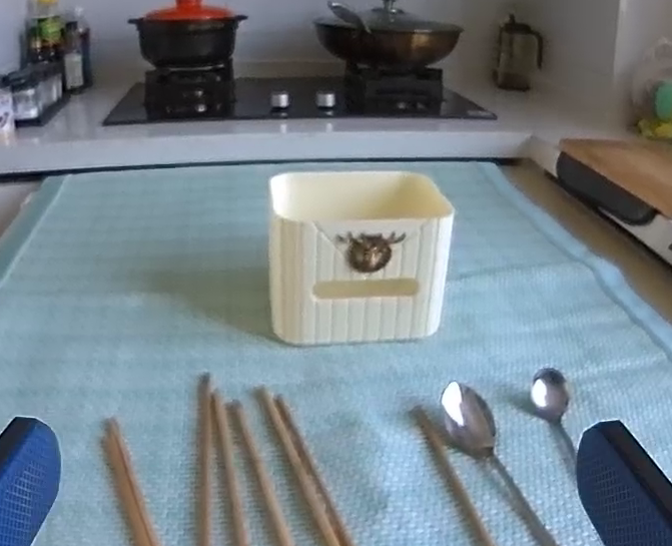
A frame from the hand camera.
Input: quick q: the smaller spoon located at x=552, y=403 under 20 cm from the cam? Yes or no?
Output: no
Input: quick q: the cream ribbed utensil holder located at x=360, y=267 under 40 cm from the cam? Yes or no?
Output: no
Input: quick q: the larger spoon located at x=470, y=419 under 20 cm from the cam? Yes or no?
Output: no
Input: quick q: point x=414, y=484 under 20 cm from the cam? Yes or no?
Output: no
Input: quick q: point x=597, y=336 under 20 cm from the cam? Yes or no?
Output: no
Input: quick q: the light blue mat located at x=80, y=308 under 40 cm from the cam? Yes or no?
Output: no
